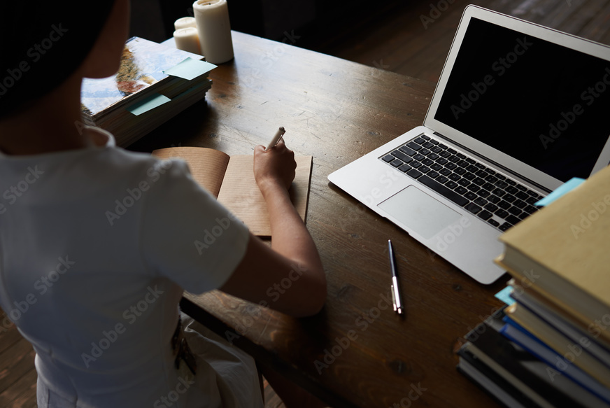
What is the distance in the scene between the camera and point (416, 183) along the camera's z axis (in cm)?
89

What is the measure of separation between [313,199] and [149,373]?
410 millimetres

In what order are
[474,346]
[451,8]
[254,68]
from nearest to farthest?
[474,346] < [254,68] < [451,8]

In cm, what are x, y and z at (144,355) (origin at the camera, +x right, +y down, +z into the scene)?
(-22, 20, 64)

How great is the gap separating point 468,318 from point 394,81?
74cm

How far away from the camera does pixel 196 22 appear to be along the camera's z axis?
133cm

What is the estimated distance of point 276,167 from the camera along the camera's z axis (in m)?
0.89

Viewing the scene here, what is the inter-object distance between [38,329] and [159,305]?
155mm

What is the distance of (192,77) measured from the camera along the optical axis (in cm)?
110

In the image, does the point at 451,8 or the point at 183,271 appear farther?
the point at 451,8

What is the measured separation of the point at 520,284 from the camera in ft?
1.70

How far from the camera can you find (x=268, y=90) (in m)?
1.22

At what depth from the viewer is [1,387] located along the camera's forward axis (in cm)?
148

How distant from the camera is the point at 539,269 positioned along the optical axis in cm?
48

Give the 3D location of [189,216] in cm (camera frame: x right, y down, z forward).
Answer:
(-12, 1, 51)

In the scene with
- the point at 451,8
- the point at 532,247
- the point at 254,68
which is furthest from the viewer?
the point at 451,8

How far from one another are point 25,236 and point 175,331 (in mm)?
271

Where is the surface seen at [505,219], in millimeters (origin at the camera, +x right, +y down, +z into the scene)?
(332, 26, 799)

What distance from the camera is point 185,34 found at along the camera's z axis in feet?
4.26

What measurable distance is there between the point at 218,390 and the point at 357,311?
0.93ft

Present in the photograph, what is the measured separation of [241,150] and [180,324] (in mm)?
419

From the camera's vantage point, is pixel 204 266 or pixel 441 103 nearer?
pixel 204 266
